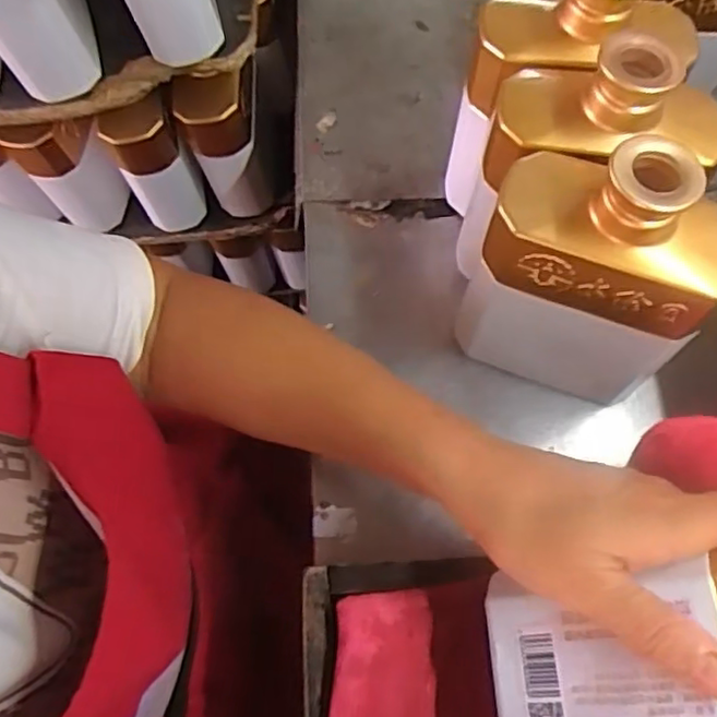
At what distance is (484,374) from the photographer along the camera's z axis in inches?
16.22

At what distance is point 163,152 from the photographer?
21.65 inches

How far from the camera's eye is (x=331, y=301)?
1.451ft

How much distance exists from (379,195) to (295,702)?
1.114 ft

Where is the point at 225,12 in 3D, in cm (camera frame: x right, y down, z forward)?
(-9.8, -25.4, 49.3)

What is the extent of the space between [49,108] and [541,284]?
371 millimetres

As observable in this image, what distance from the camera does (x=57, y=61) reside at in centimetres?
45.2

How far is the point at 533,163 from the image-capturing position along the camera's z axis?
12.21 inches

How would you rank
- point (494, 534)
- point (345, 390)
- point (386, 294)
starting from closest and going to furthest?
1. point (494, 534)
2. point (345, 390)
3. point (386, 294)

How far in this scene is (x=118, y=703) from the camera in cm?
27.8

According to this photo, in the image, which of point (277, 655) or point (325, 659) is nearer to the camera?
point (325, 659)

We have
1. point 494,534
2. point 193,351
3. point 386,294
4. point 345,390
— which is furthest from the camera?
point 386,294

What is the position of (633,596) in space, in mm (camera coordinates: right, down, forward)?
(98, 84, 240)

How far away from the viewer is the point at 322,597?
32.9 centimetres

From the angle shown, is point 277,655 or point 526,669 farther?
point 277,655

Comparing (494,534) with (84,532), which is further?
(84,532)

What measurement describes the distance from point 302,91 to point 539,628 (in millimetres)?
385

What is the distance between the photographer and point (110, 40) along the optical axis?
0.616 meters

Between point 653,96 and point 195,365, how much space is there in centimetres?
24.7

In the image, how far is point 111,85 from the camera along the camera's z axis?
1.576 feet

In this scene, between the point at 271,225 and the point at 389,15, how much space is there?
0.695ft

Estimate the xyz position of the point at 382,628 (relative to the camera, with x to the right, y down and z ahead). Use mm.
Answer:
(11, 123, 311)

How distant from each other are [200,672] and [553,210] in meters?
0.327
